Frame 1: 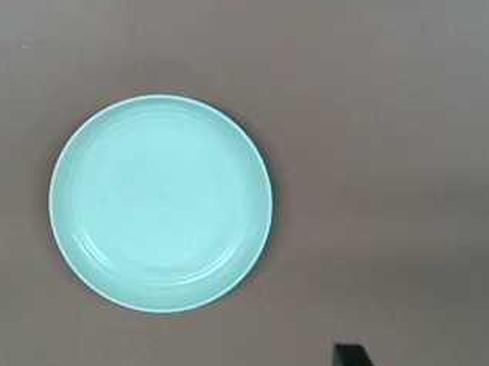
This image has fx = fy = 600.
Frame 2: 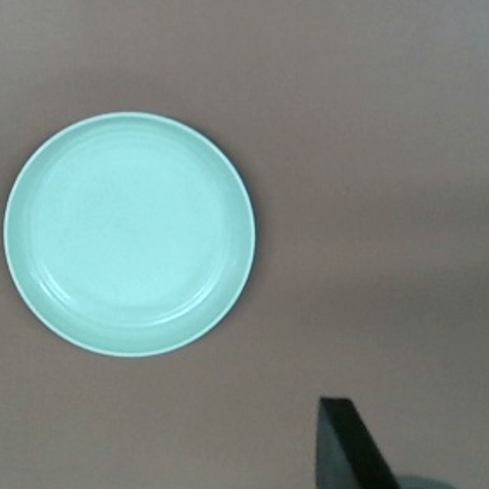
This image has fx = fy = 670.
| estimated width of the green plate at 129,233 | 20.0 centimeters |
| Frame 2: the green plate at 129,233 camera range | 54.5 centimeters |
